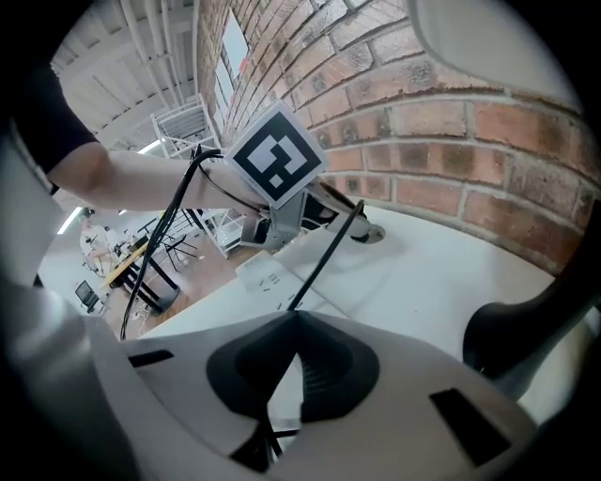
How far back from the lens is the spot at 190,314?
The spot at 190,314 sits about 17.4 cm away.
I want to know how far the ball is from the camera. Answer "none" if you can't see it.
none
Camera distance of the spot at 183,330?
Close to 15.1 cm.
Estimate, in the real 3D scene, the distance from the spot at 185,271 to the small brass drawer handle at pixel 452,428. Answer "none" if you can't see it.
none
